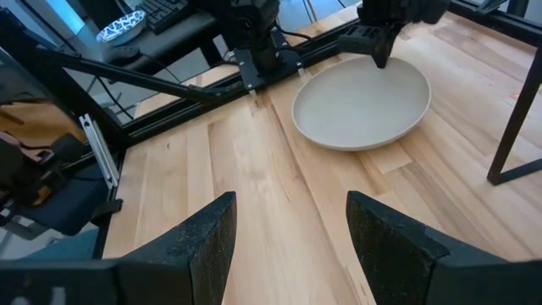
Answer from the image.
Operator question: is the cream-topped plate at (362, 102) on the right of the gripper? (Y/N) Y
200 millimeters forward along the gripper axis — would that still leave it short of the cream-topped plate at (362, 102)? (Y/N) Y
